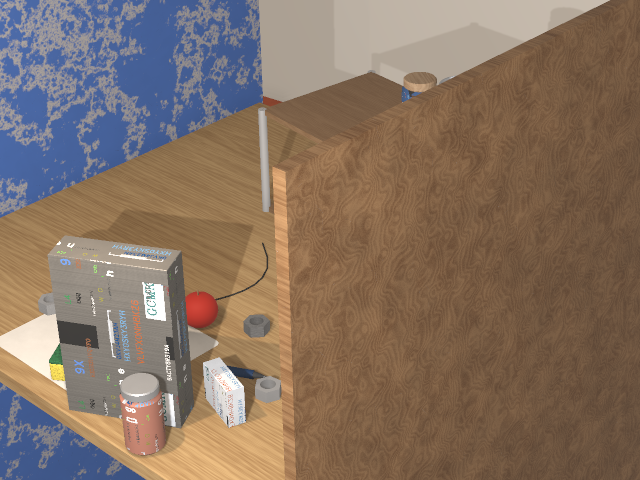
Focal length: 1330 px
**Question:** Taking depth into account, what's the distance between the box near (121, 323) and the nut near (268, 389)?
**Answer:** 0.3 m.

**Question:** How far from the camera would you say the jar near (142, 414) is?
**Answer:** 1.9 m.

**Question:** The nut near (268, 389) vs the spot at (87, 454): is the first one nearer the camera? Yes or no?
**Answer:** Yes.

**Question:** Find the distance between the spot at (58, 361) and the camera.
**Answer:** 2.1 m.

